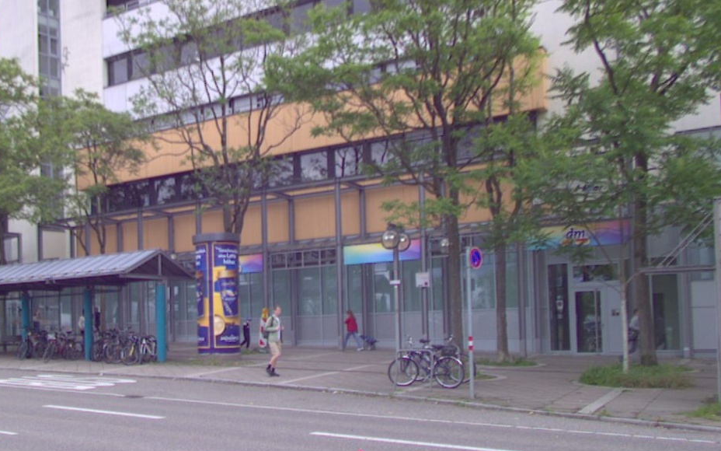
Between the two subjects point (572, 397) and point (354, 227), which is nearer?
point (572, 397)

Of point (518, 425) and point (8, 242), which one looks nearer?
point (518, 425)

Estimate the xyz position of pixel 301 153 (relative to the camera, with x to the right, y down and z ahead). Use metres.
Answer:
(-2.66, -3.04, 34.46)

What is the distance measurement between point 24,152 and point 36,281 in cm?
915

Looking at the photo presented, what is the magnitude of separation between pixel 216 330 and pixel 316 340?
29.8 feet

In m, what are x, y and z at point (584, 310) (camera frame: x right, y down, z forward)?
(7.63, 2.94, 28.71)

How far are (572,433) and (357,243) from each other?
59.0 feet

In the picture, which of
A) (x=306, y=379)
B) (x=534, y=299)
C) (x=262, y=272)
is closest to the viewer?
(x=306, y=379)

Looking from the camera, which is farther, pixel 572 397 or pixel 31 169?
pixel 31 169

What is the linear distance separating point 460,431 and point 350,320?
67.3 feet

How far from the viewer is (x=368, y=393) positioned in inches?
675

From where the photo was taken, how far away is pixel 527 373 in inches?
872

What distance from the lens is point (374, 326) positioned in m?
31.9

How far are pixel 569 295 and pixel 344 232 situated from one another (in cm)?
898

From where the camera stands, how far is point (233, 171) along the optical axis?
96.2 ft

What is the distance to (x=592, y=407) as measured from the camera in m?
14.7

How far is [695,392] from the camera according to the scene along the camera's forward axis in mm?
17519

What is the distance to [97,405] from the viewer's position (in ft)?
48.5

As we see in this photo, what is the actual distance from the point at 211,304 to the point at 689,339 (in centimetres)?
1540

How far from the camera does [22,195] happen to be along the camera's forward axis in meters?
27.4

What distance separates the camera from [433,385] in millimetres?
17101

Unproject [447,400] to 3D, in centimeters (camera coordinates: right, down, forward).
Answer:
(170, 340, 1588)

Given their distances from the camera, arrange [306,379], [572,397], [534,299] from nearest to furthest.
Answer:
[572,397], [306,379], [534,299]
